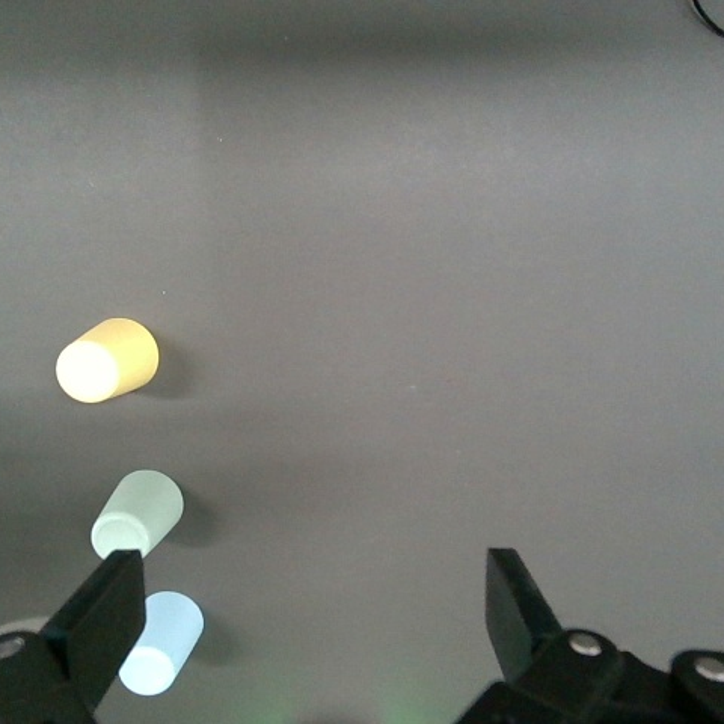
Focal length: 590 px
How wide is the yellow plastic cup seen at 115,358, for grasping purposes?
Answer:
68 mm
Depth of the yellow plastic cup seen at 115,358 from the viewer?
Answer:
524 mm
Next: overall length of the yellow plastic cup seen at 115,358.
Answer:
102 mm
